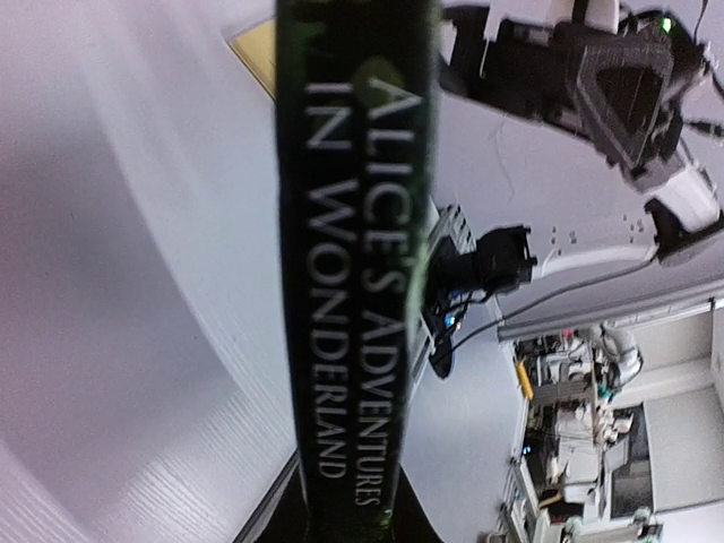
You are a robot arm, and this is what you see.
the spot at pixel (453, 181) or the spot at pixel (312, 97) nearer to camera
spot at pixel (312, 97)
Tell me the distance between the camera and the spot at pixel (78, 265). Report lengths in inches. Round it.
8
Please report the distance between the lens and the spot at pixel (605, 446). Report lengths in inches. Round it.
82
